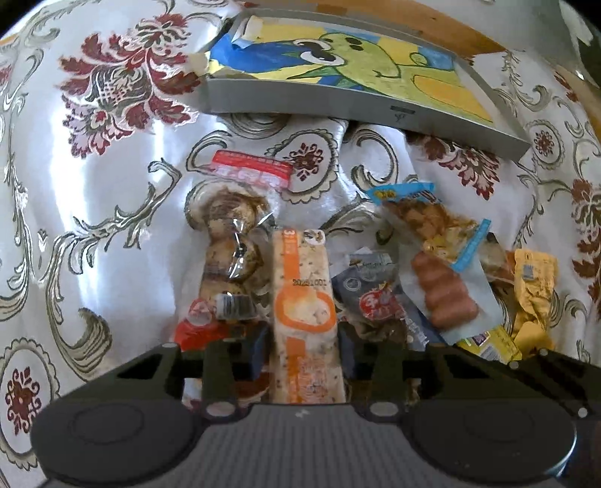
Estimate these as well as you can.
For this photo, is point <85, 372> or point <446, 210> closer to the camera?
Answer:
point <85, 372>
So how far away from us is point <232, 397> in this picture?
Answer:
6.4 centimeters
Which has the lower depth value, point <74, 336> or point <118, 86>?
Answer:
point <74, 336>
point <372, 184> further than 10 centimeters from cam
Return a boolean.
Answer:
true
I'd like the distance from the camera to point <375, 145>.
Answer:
22.0 centimeters
